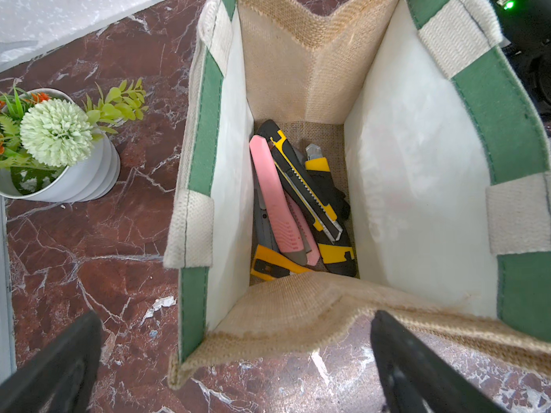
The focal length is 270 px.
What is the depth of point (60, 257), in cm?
39.3
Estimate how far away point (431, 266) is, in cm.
18.9
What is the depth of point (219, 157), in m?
0.18
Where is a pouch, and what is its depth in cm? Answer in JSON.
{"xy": [518, 136], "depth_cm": 14.9}
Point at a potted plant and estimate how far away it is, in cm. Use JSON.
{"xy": [53, 152], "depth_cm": 25.8}
